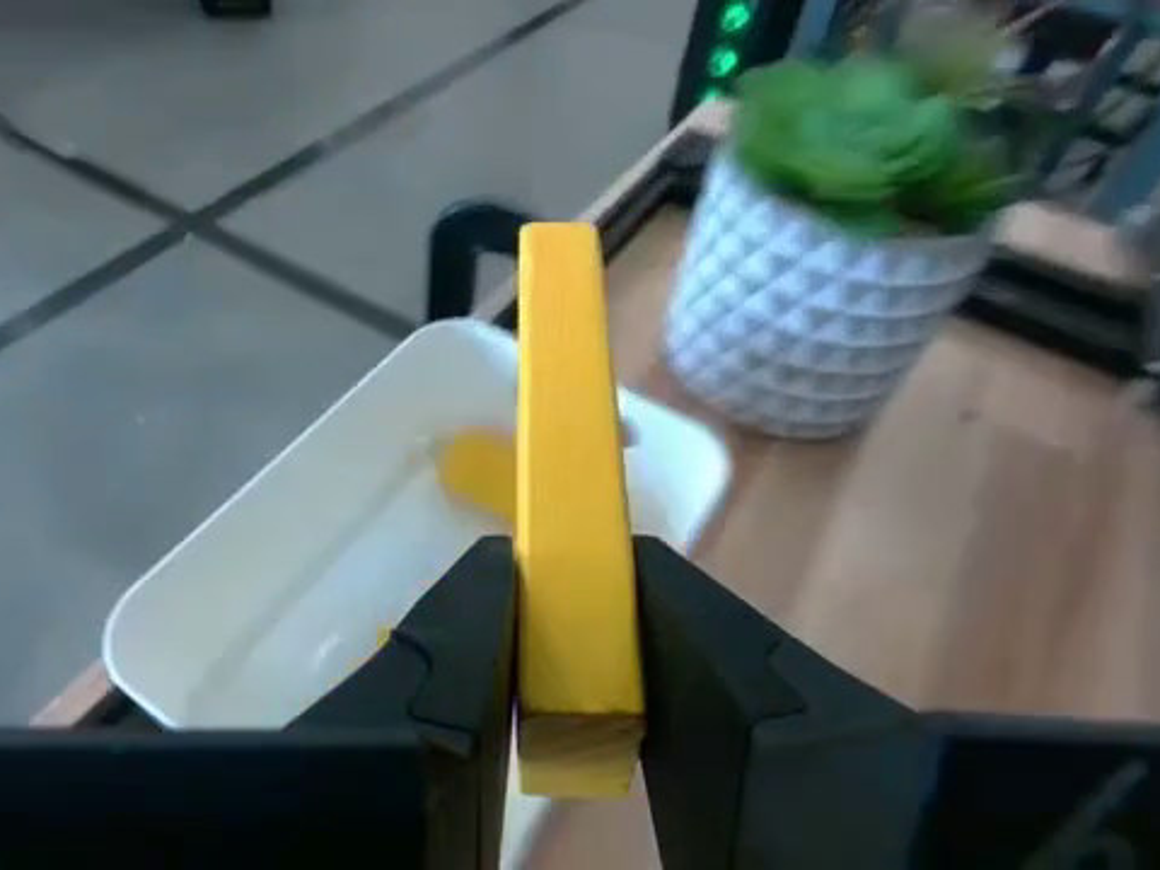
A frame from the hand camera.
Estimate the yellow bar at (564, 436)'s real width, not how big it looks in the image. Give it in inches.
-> 0.6 in
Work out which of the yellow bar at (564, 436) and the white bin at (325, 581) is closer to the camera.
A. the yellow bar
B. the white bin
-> A
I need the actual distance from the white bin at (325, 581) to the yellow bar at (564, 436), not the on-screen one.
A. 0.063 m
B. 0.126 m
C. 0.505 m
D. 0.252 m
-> D
